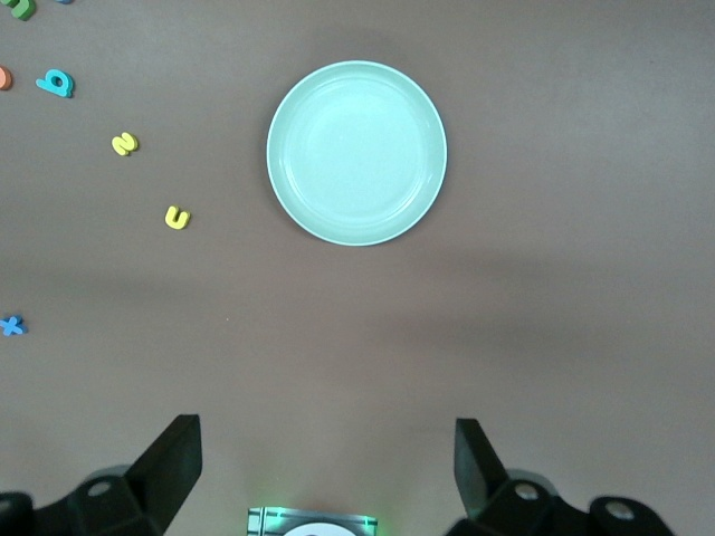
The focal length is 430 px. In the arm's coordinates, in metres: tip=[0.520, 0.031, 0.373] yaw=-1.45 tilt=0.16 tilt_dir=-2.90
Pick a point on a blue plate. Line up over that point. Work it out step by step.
Blue plate: at (355, 153)
Going straight down, the gripper lands at: (341, 238)
Offset right in the picture ≈ 0.018 m
Offset up in the picture ≈ 0.097 m
Picture right, in the arm's axes = (cos(yaw), sin(yaw)) = (cos(-1.45), sin(-1.45)) = (0.121, -0.993)
Picture up, in the arm's axes = (-sin(yaw), cos(yaw)) = (0.993, 0.121)
Move = offset right · picture right + offset up · picture up = 0.018 · (0.121, -0.993) + 0.097 · (0.993, 0.121) = (0.098, -0.006) m
New position = tip + move = (0.520, 0.031) + (0.098, -0.006) = (0.618, 0.025) m
Distance to move = √(0.098² + (-0.006)²) = 0.098 m
Lined up before moving (within 0.02 m)? 0.098 ≥ 0.02, so no
